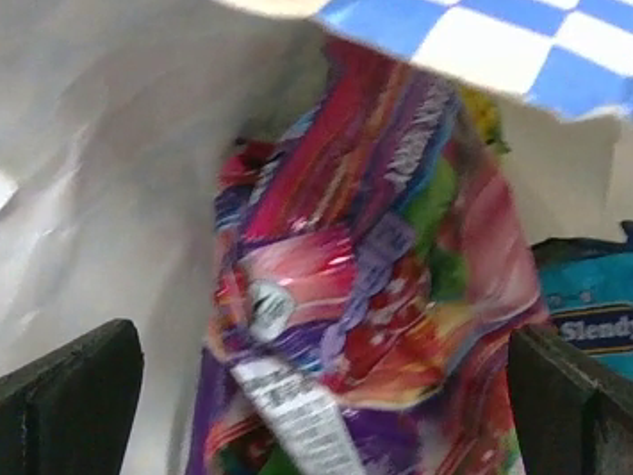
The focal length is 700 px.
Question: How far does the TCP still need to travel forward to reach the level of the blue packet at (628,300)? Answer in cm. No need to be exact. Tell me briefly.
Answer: The approach-axis offset between the TCP and the blue packet at (628,300) is 4 cm.

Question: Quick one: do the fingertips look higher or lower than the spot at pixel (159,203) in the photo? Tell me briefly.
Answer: The fingertips are lower in the photo.

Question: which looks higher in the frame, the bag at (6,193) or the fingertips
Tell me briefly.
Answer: In the frame, the bag at (6,193) appears higher than the fingertips.

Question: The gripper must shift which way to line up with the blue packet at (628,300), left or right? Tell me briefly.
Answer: Aligning the TCP with the blue packet at (628,300) requires a shift to the right.

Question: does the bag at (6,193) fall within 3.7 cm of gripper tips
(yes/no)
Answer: no

